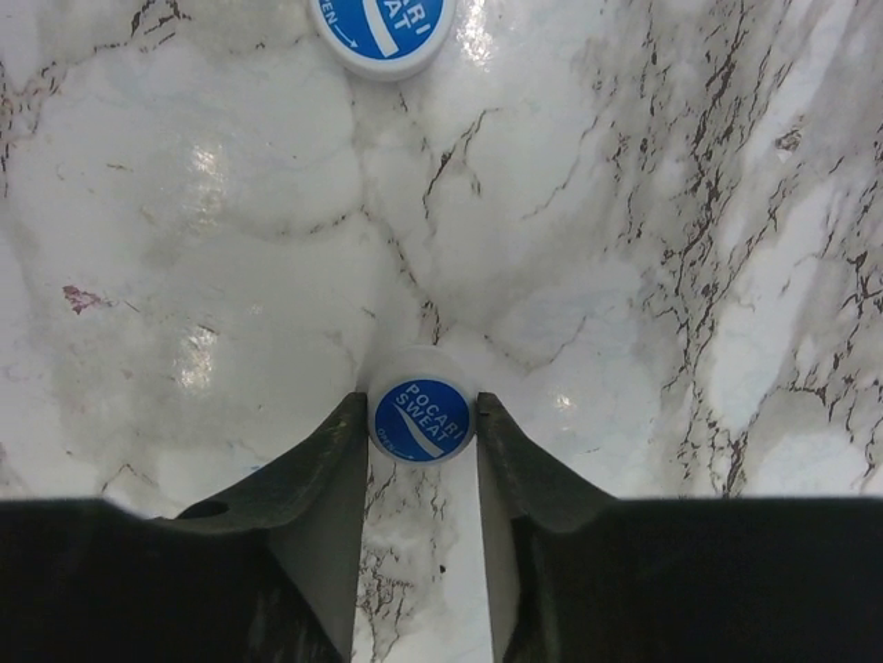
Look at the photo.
Report fingertip-to-label near (421,417) range. Answer: Distance is 10 mm.
